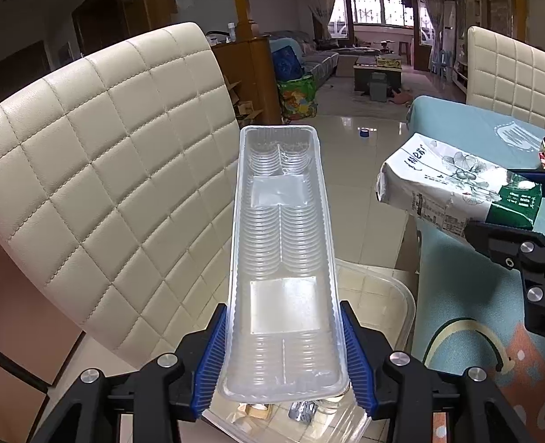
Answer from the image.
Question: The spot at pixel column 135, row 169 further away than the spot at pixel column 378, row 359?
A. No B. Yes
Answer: B.

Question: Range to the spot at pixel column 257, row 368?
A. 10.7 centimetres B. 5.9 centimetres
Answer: A.

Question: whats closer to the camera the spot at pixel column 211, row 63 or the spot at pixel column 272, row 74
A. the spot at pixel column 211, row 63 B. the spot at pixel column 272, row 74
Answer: A.

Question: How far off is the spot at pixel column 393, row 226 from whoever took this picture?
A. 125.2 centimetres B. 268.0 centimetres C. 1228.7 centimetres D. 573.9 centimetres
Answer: A.

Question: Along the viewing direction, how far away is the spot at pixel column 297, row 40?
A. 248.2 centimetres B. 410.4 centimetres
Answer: B.

